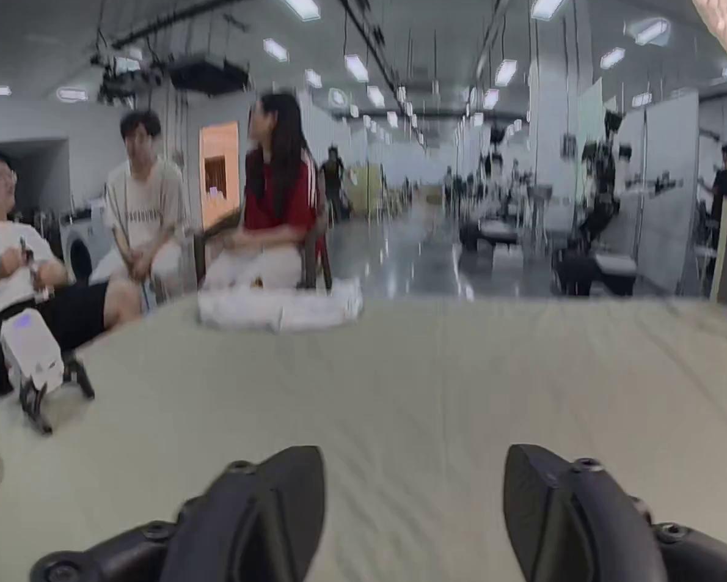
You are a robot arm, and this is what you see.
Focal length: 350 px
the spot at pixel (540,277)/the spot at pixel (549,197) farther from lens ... the spot at pixel (549,197)
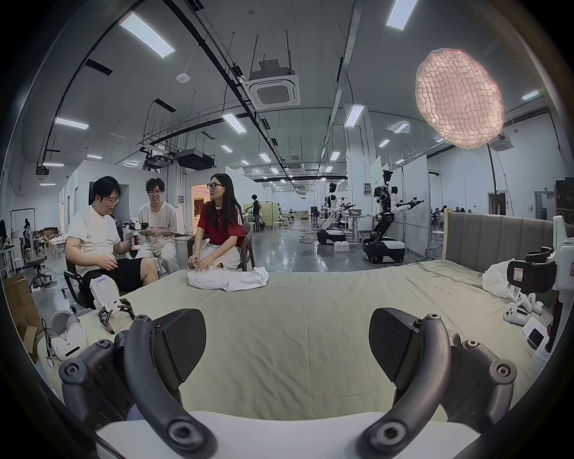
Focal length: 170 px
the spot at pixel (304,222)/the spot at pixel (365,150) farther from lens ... the spot at pixel (304,222)
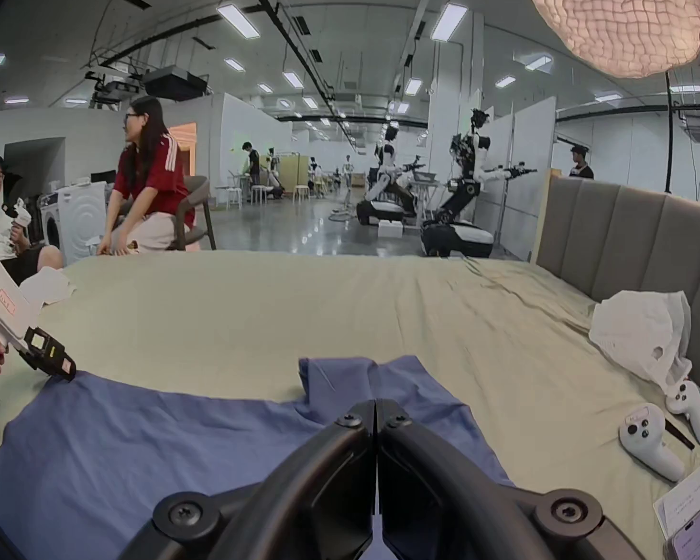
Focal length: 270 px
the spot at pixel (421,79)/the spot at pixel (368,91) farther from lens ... the spot at pixel (368,91)
